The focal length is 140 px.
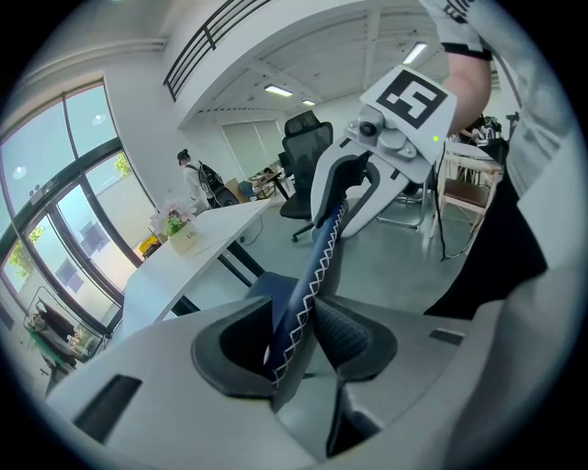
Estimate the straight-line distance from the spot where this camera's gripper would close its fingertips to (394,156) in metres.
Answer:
0.164

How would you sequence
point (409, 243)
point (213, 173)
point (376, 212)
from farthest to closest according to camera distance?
point (213, 173), point (409, 243), point (376, 212)

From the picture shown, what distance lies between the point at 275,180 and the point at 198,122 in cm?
316.7

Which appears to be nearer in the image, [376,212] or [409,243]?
[376,212]

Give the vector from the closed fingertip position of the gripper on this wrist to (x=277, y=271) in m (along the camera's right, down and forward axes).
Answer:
(-0.157, 0.317, 1.134)

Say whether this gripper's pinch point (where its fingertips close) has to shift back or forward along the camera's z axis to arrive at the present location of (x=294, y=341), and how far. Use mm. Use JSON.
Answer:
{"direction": "back", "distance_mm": 28}

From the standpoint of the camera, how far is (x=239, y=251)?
2.073 ft

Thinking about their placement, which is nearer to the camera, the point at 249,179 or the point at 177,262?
the point at 177,262

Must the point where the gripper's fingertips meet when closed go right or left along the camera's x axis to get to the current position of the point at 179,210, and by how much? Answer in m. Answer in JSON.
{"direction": "left", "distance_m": 0.414}

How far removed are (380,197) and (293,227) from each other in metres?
1.631

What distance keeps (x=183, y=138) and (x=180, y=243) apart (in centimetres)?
329.6

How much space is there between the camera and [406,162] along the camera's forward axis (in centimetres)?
11.1

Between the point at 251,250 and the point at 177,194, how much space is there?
2160mm

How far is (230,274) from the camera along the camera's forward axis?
4.705ft

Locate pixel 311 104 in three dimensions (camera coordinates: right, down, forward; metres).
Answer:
(0.687, -4.666, 3.978)

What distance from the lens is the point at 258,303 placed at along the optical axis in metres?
0.090

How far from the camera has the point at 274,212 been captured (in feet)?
7.715

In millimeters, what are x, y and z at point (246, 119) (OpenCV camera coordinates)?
(-1468, -3539, 3555)

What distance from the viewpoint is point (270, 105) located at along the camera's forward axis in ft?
12.111

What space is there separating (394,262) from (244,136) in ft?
15.411

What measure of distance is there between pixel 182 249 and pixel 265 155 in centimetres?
474.2

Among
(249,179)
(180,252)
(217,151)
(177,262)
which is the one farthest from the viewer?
(249,179)

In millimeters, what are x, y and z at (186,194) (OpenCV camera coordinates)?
(-2222, -774, 2405)

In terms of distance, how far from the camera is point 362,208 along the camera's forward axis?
0.131m

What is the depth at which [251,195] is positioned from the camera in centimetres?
359.5

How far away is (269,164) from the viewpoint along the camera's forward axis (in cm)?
452.8

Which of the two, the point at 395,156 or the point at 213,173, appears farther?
the point at 213,173
